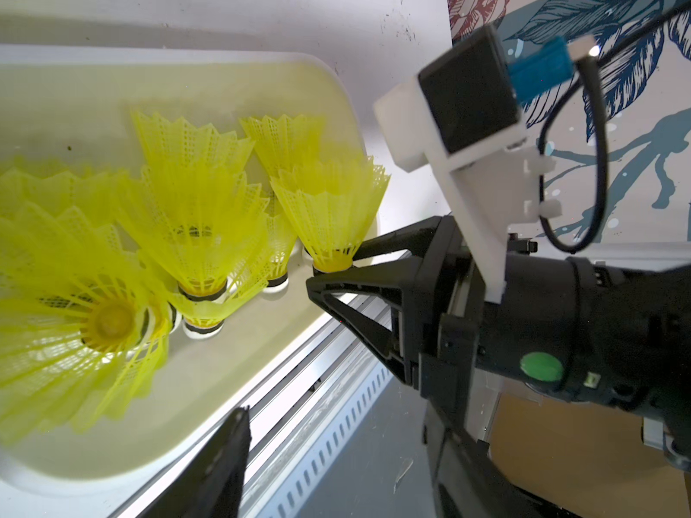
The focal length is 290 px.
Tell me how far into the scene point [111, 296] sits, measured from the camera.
Roughly 5.2 in.
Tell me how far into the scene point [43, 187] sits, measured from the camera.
Roughly 4.1 in.
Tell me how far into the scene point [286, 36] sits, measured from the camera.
Roughly 10.2 in.
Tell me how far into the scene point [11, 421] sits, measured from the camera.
Roughly 3.8 in.
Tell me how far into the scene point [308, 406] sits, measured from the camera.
Roughly 11.3 in.
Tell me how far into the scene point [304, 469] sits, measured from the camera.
Roughly 11.0 in.
